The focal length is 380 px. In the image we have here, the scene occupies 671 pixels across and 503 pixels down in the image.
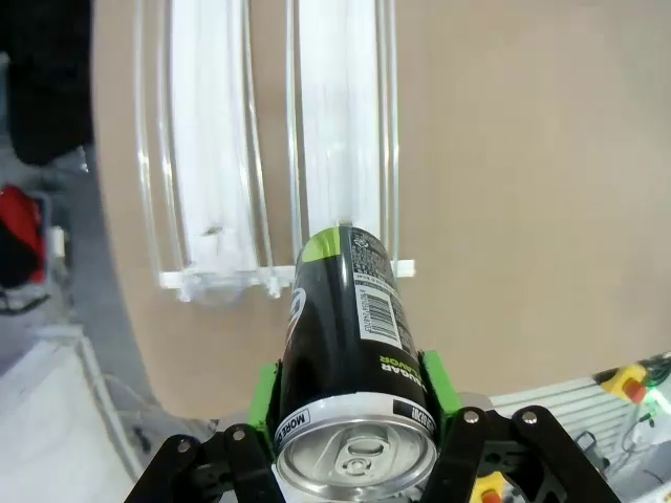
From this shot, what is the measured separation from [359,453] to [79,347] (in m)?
1.716

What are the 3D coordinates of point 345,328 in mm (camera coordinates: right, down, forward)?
(1, 20, 132)

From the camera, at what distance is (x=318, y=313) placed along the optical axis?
0.470 ft

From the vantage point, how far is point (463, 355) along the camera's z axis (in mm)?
405

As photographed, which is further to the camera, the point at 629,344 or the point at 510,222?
the point at 629,344

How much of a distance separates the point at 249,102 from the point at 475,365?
14.33 inches

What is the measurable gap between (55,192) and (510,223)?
154.7cm

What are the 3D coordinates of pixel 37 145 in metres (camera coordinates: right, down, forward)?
(-0.818, -0.338, 0.737)

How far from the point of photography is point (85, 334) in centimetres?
136.0

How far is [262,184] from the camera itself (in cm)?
32.8

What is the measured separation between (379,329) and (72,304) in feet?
5.473

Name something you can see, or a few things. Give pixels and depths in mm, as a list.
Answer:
- dispenser (338, 137): 316 mm
- can (351, 335): 128 mm

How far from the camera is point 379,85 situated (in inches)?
12.00

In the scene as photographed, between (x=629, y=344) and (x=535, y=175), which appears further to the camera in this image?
(x=629, y=344)

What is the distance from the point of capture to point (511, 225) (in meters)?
0.357

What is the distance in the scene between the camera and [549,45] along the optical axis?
29.3 centimetres

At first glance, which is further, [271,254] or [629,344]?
[629,344]

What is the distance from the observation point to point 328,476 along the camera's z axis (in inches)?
4.49
